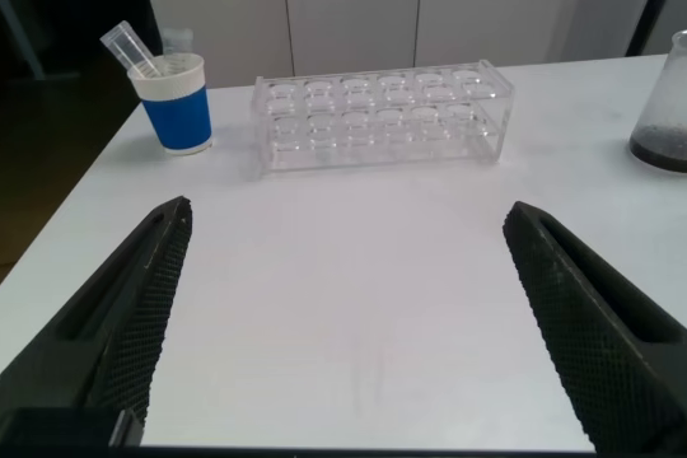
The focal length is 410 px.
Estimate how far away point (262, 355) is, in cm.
25.9
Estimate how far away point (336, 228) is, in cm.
34.8
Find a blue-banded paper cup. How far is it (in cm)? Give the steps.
Location: (171, 94)
Edges: (169, 77), (194, 153)
Size in pixels = √((194 - 169)² + (153 - 77)²) = 80 px
Actual size ≈ 8.6 cm
Depth = focal length · actual size / size in pixels = 410 · 8.6 / 80 = 44.1 cm
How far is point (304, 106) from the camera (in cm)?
38.3
